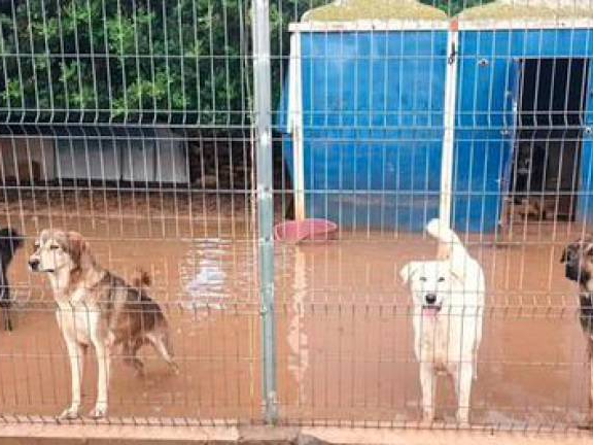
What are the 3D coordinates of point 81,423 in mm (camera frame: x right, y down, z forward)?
(-1215, 1141, 3948)

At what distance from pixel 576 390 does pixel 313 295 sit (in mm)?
2875

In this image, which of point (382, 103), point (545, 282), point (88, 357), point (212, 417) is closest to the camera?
point (212, 417)

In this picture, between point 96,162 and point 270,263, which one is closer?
point 270,263

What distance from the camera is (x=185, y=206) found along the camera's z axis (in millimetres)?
9607

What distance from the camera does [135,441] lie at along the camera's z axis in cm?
381

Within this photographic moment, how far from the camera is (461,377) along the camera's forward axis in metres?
4.00

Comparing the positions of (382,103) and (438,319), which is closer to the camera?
(438,319)

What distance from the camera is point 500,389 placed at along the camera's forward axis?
4703 millimetres

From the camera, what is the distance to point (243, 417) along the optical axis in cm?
432

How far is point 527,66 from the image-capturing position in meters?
10.6

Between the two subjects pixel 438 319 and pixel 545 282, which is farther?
pixel 545 282

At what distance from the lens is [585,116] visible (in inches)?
340

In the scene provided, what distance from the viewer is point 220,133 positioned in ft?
23.2

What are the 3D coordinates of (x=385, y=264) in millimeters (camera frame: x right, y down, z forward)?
(1024, 479, 7821)

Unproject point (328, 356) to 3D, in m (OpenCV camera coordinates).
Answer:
(0.25, 1.05, 5.33)

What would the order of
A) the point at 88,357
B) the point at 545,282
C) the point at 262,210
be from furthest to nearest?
the point at 545,282
the point at 88,357
the point at 262,210

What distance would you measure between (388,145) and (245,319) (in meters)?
2.86

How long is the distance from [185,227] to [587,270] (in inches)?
248

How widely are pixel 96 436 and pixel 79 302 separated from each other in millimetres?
935

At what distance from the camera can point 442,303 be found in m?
3.95

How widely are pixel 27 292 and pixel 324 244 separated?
139 inches

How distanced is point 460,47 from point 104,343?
6247mm
